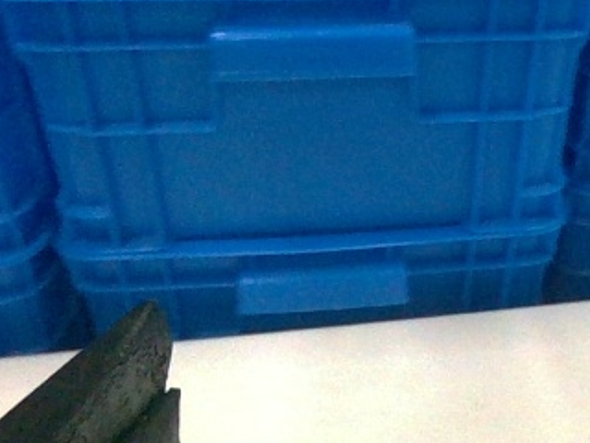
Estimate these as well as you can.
Q1. How far away does the dark-blue crates at x=310, y=107 sit from the point where this was shot?
A1. 0.40 m

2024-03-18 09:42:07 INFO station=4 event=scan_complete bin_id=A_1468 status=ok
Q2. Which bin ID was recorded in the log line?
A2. The recorded bin ID is A_1468.

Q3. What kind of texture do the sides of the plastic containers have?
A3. They have raised ribs running both across and up and down.

Q4. distance between the dark-blue crates at x=310, y=107 and pixel x=10, y=323?
A4. 0.23 m

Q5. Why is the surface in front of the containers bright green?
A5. It isn't green; the surface is a pale, off-white colour.

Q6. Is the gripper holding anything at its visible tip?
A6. No, nothing visible there

Q7. I want to know how far pixel x=259, y=13 is from pixel x=391, y=128.
A7. 0.10 m

